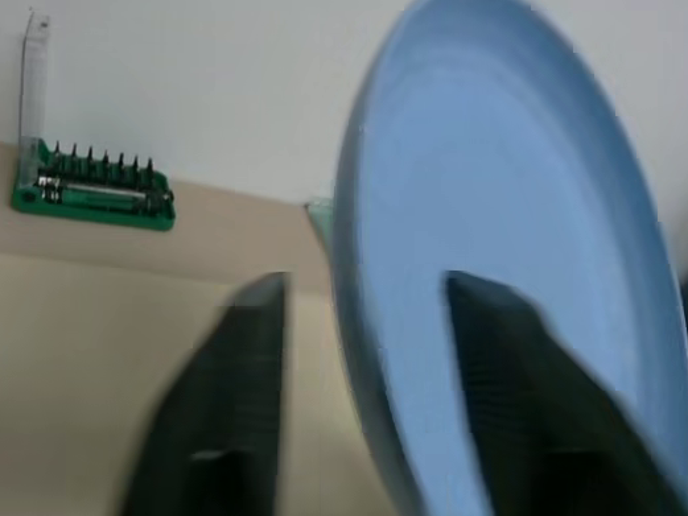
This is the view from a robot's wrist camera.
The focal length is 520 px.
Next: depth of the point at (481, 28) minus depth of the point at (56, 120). around -36.3 cm
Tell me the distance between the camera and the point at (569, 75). around 22.3 cm
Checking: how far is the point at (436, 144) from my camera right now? around 17.1 cm
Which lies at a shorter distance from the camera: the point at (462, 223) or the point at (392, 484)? the point at (392, 484)
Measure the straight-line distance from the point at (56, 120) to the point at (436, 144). around 51.1 cm
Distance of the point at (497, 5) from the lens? around 17.5 cm
